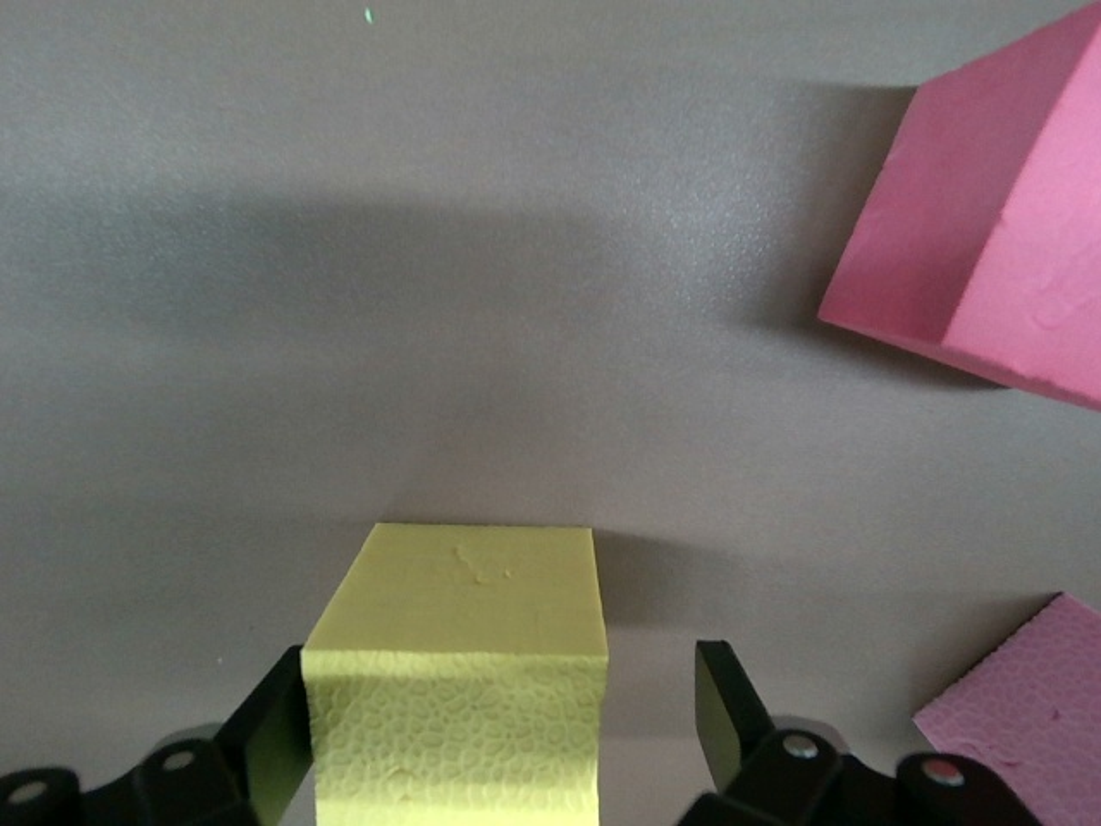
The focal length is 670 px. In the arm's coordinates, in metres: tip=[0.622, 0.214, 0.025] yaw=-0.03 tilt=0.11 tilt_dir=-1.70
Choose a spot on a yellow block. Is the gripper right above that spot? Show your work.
Yellow block: pixel (461, 689)
Spot straight below the gripper: (510, 658)
Error right in the image ~ -0.007 m
Error up in the image ~ 0.018 m, after correcting for the viewing angle (in raw pixels, the point is below the landing spot)
Image right, in the arm's axes = (cos(yaw), sin(yaw)) = (cos(-0.03), sin(-0.03)) = (1.000, -0.030)
Image up, in the arm's axes = (-sin(yaw), cos(yaw)) = (0.030, 1.000)
Move = error right * image right + error up * image up = -0.007 * (1.000, -0.030) + 0.018 * (0.030, 1.000) = (-0.006, 0.018) m
Target = tip + move = (0.622, 0.214) + (-0.006, 0.018) = (0.616, 0.232) m
Distance to move = sqrt((-0.006)**2 + 0.018**2) = 0.019 m
Lined up (within 0.02 m)? 0.019 < 0.02, so yes
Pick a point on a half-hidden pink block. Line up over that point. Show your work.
Half-hidden pink block: pixel (1031, 706)
Spot straight below the gripper: (510, 658)
Error right in the image ~ 0.141 m
Error up in the image ~ -0.025 m
Image right, in the arm's axes = (cos(yaw), sin(yaw)) = (cos(-0.03), sin(-0.03)) = (1.000, -0.030)
Image up, in the arm's axes = (-sin(yaw), cos(yaw)) = (0.030, 1.000)
Move = error right * image right + error up * image up = 0.141 * (1.000, -0.030) + (-0.025) * (0.030, 1.000) = (0.140, -0.029) m
Target = tip + move = (0.622, 0.214) + (0.140, -0.029) = (0.762, 0.185) m
Distance to move = sqrt(0.140**2 + (-0.029)**2) = 0.143 m
Lined up already (within 0.02 m)? 0.143 >= 0.02, so no
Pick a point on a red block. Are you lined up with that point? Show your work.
Red block: pixel (981, 224)
Spot straight below the gripper: (510, 658)
Error right in the image ~ 0.088 m
Error up in the image ~ 0.101 m
Image right, in the arm's axes = (cos(yaw), sin(yaw)) = (cos(-0.03), sin(-0.03)) = (1.000, -0.030)
Image up, in the arm's axes = (-sin(yaw), cos(yaw)) = (0.030, 1.000)
Move = error right * image right + error up * image up = 0.088 * (1.000, -0.030) + 0.101 * (0.030, 1.000) = (0.091, 0.098) m
Target = tip + move = (0.622, 0.214) + (0.091, 0.098) = (0.713, 0.312) m
Distance to move = sqrt(0.091**2 + 0.098**2) = 0.134 m
Lined up (within 0.02 m)? 0.134 >= 0.02, so no
